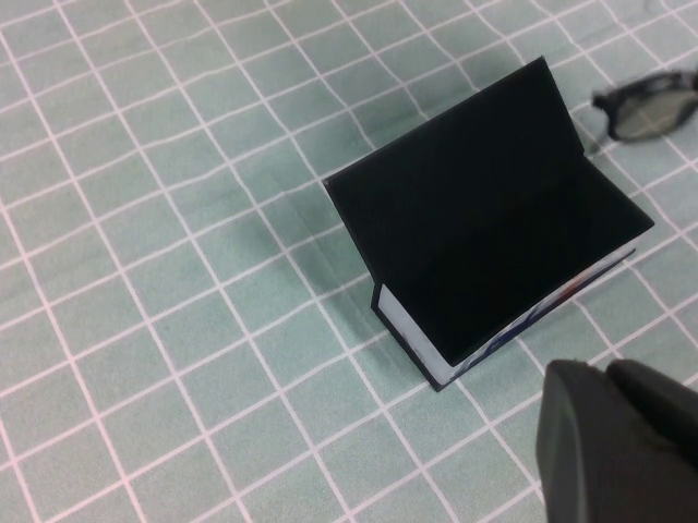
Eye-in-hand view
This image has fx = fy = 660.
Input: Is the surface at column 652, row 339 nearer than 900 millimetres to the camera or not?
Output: yes
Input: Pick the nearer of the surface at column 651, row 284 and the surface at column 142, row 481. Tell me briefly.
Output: The surface at column 142, row 481, it seems.
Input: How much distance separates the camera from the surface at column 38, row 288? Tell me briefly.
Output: Looks like 406 millimetres.
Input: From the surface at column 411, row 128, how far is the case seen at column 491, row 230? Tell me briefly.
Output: Best guess: 115 millimetres.
